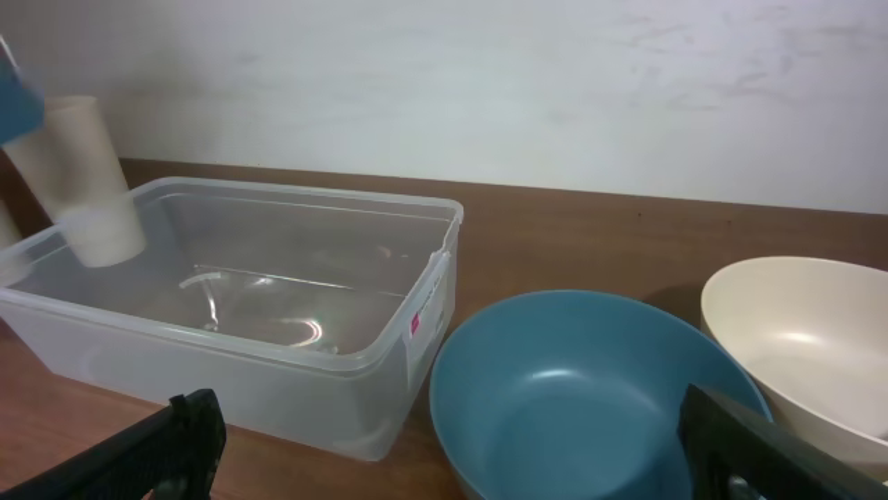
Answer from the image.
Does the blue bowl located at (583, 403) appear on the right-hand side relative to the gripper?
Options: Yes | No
Yes
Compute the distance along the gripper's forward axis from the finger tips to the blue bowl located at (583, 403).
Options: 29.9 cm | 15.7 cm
15.7 cm
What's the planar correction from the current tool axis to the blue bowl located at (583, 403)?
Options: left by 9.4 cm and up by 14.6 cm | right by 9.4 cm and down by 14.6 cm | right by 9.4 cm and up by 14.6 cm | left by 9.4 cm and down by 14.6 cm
right by 9.4 cm and down by 14.6 cm
